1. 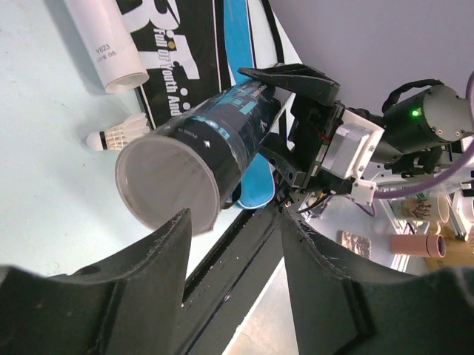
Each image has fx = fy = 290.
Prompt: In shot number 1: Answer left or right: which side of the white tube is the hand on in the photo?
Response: right

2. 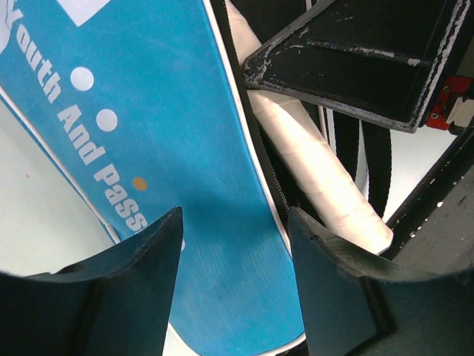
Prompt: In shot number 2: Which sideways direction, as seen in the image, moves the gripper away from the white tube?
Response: left

